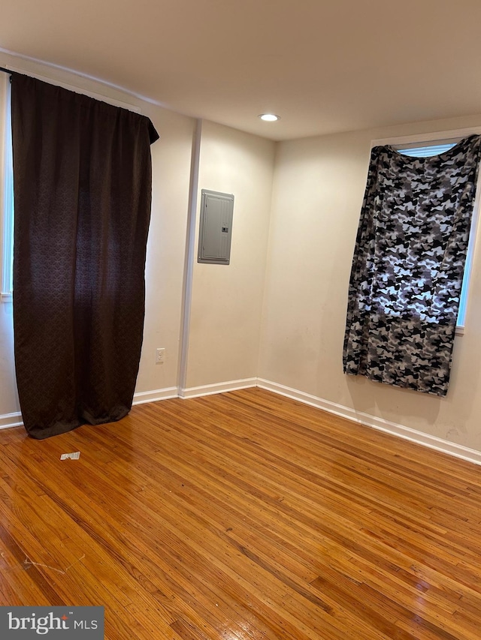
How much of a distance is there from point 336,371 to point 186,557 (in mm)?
2497

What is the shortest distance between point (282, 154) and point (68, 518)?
3710 millimetres

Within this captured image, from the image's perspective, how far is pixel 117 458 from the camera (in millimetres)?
3041

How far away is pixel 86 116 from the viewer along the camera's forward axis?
331 cm

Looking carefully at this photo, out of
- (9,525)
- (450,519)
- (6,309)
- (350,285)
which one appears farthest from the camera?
(350,285)

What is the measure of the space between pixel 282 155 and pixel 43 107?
232 cm

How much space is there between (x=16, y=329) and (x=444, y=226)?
3.10m

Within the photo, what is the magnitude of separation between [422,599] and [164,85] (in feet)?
11.0

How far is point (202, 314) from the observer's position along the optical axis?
4.39 metres

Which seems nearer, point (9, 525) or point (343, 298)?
point (9, 525)

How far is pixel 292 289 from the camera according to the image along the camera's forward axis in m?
4.64

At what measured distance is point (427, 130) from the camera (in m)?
3.67

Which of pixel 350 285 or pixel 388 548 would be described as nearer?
pixel 388 548

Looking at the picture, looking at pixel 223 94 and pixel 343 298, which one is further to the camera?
pixel 343 298

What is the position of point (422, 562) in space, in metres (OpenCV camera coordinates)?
(0.86, 1.14, 2.28)

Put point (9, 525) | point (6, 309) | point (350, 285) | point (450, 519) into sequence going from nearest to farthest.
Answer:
point (9, 525) < point (450, 519) < point (6, 309) < point (350, 285)

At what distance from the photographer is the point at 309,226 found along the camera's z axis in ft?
14.7

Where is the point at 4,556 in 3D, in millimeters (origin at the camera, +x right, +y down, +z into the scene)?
(-983, 988, 2014)

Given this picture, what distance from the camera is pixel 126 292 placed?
371 centimetres

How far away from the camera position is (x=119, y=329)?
371 cm

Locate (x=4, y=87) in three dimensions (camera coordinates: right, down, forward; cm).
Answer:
(-148, -146, 303)

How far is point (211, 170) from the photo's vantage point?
167 inches

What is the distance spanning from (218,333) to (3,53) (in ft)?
8.82
